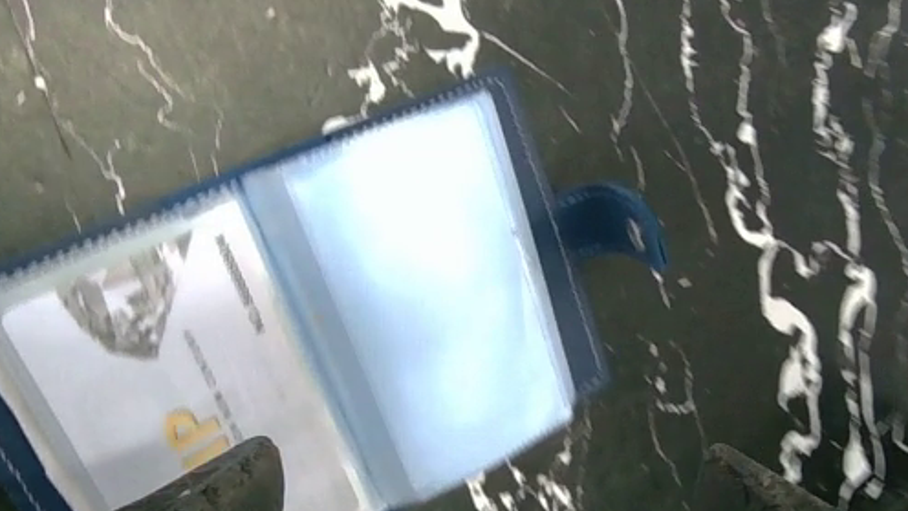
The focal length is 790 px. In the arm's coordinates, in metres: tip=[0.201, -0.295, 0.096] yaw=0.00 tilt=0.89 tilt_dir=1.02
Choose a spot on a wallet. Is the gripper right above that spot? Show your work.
Wallet: at (334, 304)
Where the gripper would land: (352, 402)
Error right in the image ~ -0.004 m
Error up in the image ~ 0.025 m
Image right, in the arm's axes = (cos(yaw), sin(yaw)) = (cos(0.00), sin(0.00)) = (1.000, 0.000)
Image up, in the arm's axes = (-sin(yaw), cos(yaw)) = (0.000, 1.000)
Move = error right * image right + error up * image up = -0.004 * (1.000, 0.000) + 0.025 * (0.000, 1.000) = (-0.004, 0.025) m
Target = tip + move = (0.201, -0.295) + (-0.004, 0.025) = (0.197, -0.270) m
Length of the move = sqrt((-0.004)**2 + 0.025**2) = 0.025 m
Lined up (within 0.02 m)? 0.025 >= 0.02, so no
